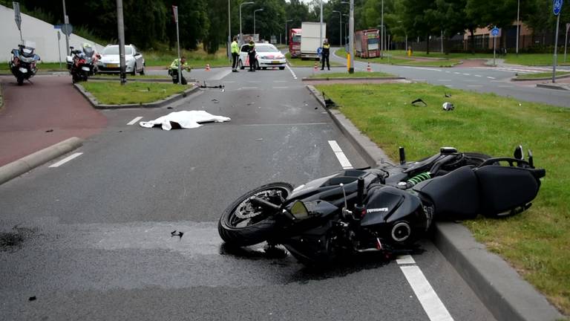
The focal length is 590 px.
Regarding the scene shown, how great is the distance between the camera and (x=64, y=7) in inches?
1681

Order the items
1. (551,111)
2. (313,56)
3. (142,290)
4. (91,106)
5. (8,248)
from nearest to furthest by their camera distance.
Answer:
(142,290) < (8,248) < (551,111) < (91,106) < (313,56)

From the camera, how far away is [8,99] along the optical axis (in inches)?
745

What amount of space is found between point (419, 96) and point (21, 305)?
14.3 metres

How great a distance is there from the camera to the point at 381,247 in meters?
4.68

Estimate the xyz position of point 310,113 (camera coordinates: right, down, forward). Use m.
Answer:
(0.68, -1.25, 15.59)

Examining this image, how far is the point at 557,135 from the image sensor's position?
379 inches

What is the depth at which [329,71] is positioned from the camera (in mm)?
34500

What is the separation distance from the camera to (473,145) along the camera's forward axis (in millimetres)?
8820

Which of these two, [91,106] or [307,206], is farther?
[91,106]

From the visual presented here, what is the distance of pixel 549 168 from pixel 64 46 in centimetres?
4726

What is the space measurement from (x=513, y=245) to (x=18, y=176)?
22.7 ft

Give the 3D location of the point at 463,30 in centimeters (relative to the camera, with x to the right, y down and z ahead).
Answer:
(2180, -1591, 7194)

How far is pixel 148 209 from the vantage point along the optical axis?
6562mm

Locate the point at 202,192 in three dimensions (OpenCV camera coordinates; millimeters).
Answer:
(-1020, 398, 7258)

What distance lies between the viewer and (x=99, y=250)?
521 centimetres

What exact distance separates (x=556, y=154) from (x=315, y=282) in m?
5.06

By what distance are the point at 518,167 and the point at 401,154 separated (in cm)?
123

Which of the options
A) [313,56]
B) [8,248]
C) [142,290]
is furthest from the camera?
[313,56]

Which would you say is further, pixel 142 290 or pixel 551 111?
pixel 551 111

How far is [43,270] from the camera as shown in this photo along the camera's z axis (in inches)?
187

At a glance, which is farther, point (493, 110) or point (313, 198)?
point (493, 110)

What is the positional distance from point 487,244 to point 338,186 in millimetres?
1266
